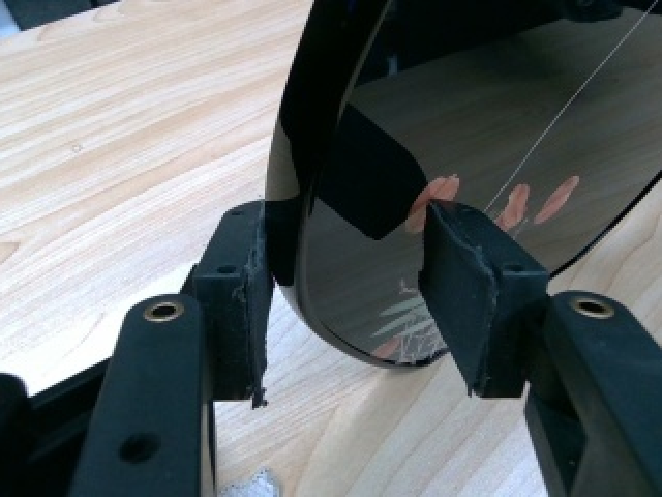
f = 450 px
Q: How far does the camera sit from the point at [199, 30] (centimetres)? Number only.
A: 32.6
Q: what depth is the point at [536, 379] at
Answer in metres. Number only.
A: 0.077
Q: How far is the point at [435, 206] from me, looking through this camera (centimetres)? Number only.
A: 10.3
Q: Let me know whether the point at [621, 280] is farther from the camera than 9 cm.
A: yes
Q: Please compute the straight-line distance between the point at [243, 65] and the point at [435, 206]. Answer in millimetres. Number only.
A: 248
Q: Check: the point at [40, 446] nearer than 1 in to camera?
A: no
